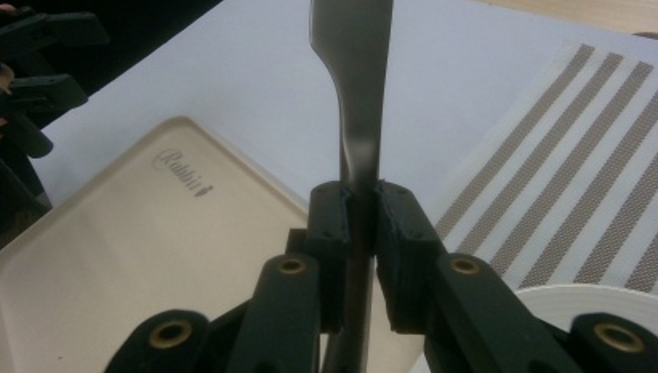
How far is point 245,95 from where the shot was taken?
1.360 ft

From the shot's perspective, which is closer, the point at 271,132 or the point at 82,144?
the point at 271,132

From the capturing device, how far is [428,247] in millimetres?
71

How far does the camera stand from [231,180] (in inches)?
13.47

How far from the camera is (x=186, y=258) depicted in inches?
11.99

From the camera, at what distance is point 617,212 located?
0.237m

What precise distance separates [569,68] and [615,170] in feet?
0.373

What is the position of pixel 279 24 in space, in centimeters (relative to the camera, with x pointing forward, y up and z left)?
(48.0, 22.4, 6.9)

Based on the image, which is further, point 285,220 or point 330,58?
point 285,220

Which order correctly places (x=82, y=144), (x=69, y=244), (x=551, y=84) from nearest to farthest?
1. (x=551, y=84)
2. (x=69, y=244)
3. (x=82, y=144)

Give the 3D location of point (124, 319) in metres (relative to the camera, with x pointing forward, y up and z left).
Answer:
(0.289, -0.111, 0.172)

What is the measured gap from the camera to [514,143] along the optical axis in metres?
0.286

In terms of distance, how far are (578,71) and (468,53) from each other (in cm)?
9.9

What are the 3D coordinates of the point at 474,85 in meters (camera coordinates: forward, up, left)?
(0.332, 0.097, -0.139)

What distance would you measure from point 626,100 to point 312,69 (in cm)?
29.8

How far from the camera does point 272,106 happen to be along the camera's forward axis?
391 millimetres

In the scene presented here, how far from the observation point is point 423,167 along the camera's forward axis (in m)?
0.298

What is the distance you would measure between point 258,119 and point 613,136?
323 mm

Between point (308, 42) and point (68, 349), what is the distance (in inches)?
15.83

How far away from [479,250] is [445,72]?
0.191 meters

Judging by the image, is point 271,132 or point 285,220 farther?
point 271,132

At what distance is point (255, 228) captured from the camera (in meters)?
0.303

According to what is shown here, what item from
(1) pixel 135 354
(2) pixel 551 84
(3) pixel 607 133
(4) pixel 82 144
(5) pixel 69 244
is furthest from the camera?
(4) pixel 82 144
